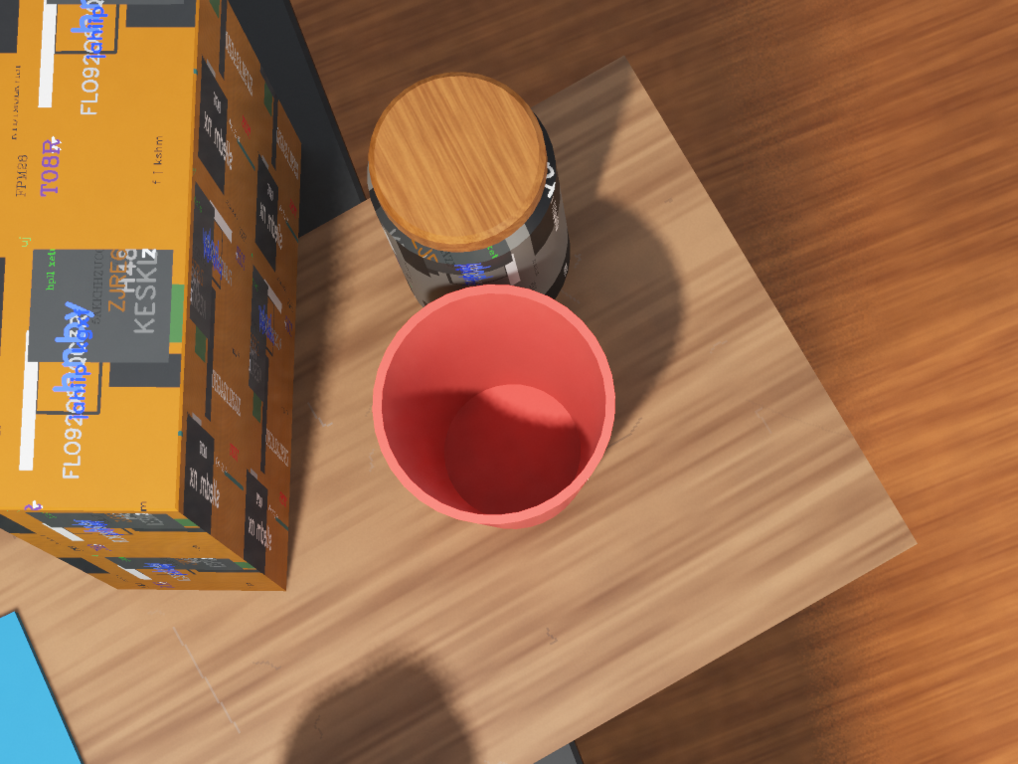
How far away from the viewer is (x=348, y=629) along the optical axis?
3.139 ft

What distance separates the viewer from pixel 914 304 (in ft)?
5.470

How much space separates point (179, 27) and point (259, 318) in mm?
144

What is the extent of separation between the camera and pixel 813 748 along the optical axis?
1.621 m

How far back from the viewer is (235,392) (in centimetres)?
84.7

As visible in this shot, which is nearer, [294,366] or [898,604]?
[294,366]

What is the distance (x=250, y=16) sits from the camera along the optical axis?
3.287 feet

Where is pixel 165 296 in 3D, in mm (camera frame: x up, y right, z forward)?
(24, -98, 764)

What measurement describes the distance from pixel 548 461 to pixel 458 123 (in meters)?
0.162

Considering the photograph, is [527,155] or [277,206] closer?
[527,155]

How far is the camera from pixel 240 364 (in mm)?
857

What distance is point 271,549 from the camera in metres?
0.925

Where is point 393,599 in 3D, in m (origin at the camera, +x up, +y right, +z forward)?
(-0.078, -0.042, 0.958)

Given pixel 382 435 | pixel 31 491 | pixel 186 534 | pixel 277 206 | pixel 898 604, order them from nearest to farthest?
pixel 31 491, pixel 186 534, pixel 382 435, pixel 277 206, pixel 898 604

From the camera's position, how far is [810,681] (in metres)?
1.628

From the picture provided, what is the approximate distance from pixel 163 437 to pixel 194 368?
0.094 ft

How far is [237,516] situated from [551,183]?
0.482 ft
